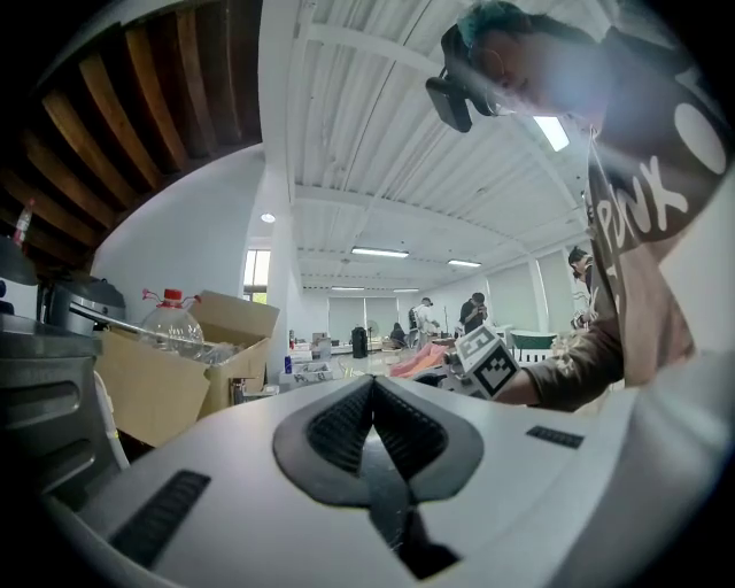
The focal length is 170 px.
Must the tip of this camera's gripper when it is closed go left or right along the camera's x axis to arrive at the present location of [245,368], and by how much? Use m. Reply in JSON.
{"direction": "left", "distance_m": 0.500}

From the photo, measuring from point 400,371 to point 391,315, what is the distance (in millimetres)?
3074

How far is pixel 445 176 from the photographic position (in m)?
1.902

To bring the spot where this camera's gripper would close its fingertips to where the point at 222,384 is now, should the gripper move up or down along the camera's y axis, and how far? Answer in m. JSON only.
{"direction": "down", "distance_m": 0.222}

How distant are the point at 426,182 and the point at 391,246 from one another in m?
1.929

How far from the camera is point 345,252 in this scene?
4.044 meters

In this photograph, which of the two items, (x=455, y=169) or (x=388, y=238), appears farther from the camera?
(x=388, y=238)

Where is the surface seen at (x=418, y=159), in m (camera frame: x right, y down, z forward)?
(0.552, -1.525, 1.655)

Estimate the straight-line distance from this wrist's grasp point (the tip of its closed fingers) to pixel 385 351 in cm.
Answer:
565.7

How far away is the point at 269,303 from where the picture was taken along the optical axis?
1.876 m

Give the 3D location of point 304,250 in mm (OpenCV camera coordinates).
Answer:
(-1524, -978, 3860)

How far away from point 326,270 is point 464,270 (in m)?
4.123

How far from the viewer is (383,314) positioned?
530.0 centimetres

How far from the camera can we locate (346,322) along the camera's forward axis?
5313 millimetres

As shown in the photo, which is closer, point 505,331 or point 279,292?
point 279,292

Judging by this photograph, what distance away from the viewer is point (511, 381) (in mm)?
176

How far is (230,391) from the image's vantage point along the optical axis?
0.433 meters

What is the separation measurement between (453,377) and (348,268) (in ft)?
14.955

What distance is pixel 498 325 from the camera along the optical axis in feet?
15.503

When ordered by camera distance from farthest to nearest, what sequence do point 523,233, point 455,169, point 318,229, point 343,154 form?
point 523,233, point 318,229, point 455,169, point 343,154

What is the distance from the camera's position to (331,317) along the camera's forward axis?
5215 mm

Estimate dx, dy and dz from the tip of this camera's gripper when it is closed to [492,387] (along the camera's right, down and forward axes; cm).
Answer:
(14.7, 6.7, 6.8)

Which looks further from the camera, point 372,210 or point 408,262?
point 408,262

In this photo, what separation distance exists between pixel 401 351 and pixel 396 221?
384.8 cm

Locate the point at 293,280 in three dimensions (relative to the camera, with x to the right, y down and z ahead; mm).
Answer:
(-2308, -358, 4967)

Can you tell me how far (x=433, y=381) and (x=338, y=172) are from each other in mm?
2294

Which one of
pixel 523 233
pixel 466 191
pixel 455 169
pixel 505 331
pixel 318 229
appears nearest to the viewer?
pixel 455 169
